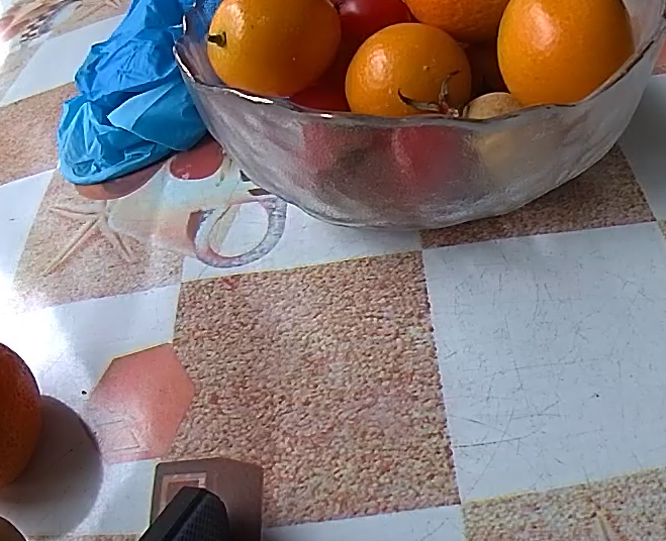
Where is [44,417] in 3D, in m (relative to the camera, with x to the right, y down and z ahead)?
(-0.075, 0.034, 0.143)

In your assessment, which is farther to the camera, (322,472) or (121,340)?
(121,340)

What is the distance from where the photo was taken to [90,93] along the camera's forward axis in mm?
202

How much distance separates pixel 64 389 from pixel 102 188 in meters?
0.075

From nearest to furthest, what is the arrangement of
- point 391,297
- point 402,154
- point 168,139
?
point 402,154, point 391,297, point 168,139

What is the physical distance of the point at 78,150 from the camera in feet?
0.678

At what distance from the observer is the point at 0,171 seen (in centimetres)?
22.5

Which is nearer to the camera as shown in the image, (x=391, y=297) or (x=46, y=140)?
(x=391, y=297)

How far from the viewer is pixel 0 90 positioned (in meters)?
0.279

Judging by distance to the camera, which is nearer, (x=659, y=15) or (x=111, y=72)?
(x=659, y=15)

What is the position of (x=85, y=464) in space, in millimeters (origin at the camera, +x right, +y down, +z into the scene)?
(-60, 43, 132)

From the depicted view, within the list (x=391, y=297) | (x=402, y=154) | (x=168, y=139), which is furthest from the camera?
(x=168, y=139)

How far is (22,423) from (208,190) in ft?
0.289

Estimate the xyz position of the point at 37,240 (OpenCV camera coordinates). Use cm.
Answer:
(-9.9, -1.1, 18.9)

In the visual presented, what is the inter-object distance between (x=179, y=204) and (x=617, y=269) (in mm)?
125

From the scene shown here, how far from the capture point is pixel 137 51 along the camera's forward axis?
0.630 ft

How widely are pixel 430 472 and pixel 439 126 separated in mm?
65

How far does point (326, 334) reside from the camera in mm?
142

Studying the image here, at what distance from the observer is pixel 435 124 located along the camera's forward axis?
0.354 ft

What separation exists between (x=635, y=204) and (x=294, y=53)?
0.096 meters

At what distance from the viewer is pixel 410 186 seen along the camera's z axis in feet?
0.412

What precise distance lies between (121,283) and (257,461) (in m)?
0.070

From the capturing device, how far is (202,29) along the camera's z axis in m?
0.157
